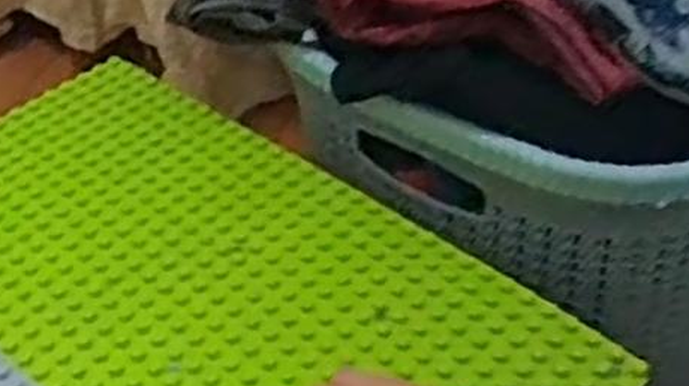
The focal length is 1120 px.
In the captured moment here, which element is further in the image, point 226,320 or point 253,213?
point 253,213

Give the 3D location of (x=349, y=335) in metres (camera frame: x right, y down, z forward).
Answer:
(0.003, 0.086, 0.677)

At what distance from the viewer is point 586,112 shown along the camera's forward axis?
764 mm

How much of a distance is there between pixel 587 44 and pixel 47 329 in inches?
15.59

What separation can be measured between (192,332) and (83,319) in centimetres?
7.2

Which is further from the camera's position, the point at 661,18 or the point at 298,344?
the point at 661,18

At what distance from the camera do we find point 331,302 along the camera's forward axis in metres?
0.698

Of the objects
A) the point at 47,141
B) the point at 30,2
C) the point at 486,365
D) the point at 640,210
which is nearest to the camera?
the point at 486,365

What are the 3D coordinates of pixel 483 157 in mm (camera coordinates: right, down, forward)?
(91, -23, 736)

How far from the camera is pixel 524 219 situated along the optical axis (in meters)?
0.761

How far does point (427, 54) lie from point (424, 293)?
173 mm

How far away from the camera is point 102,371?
0.653m

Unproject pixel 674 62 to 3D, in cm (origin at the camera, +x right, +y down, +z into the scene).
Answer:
(21.7, -8.6, 74.1)

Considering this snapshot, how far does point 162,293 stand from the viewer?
27.99 inches

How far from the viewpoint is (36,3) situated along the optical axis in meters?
1.455

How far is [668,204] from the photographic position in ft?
2.348

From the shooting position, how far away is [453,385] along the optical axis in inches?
25.40

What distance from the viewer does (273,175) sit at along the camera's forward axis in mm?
800

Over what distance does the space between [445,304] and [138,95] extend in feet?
1.060

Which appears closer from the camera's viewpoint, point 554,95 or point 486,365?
point 486,365

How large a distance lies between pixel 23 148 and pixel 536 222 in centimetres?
37.7

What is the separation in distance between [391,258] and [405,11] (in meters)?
0.171

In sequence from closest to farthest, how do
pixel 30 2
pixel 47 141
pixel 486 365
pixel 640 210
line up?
1. pixel 486 365
2. pixel 640 210
3. pixel 47 141
4. pixel 30 2
